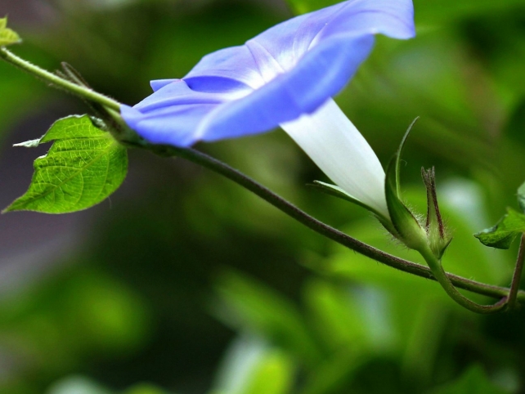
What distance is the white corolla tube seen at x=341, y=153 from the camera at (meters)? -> around 0.199 m
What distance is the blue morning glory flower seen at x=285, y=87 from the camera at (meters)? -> around 0.177 m
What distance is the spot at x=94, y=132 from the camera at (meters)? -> around 0.196 m
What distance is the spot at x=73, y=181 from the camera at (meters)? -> around 0.201 m
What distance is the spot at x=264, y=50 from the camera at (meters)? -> around 0.210 m
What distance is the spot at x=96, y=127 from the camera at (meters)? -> around 0.195 m
